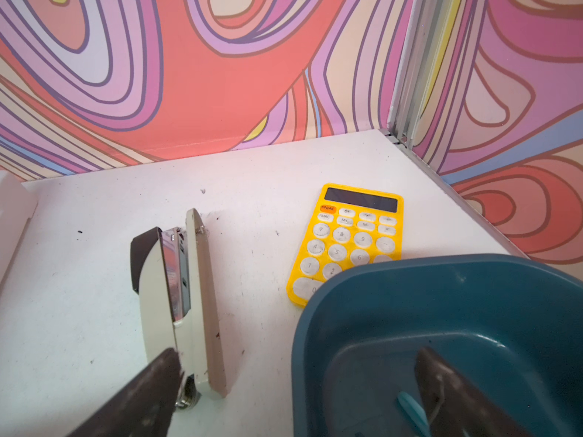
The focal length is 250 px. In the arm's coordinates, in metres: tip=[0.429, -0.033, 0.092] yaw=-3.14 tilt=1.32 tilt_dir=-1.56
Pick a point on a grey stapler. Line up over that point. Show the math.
Grey stapler: at (171, 265)
Going straight down, the gripper lands at: (297, 379)
Gap right in the picture ≈ -0.108 m
Gap up in the picture ≈ 0.095 m
Picture right, in the arm's axes = (cos(yaw), sin(yaw)) = (cos(-3.14), sin(-3.14)) = (-1.000, -0.002)
Picture up, in the arm's axes = (-sin(yaw), cos(yaw)) = (0.002, -1.000)
Move = gap right × picture right + gap up × picture up = -0.108 × (-1.000, -0.002) + 0.095 × (0.002, -1.000) = (0.108, -0.095) m
New position = tip + move = (0.429, -0.033) + (0.108, -0.095) = (0.537, -0.128) m
Distance to move = √(0.108² + (-0.095)²) = 0.144 m
Lined up before the move (within 0.02 m)? 0.144 ≥ 0.02, so no
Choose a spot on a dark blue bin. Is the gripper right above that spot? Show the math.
Dark blue bin: at (562, 357)
Going straight down, the gripper lands at: (297, 379)
Gap right in the picture ≈ 0.149 m
Gap up in the picture ≈ 0.023 m
Picture right, in the arm's axes = (cos(yaw), sin(yaw)) = (cos(-3.14), sin(-3.14)) = (-1.000, -0.002)
Picture up, in the arm's axes = (-sin(yaw), cos(yaw)) = (0.002, -1.000)
Move = gap right × picture right + gap up × picture up = 0.149 × (-1.000, -0.002) + 0.023 × (0.002, -1.000) = (-0.149, -0.023) m
New position = tip + move = (0.429, -0.033) + (-0.149, -0.023) = (0.280, -0.056) m
Distance to move = √((-0.149)² + (-0.023)²) = 0.151 m
Lined up (within 0.02 m)? 0.151 ≥ 0.02, so no
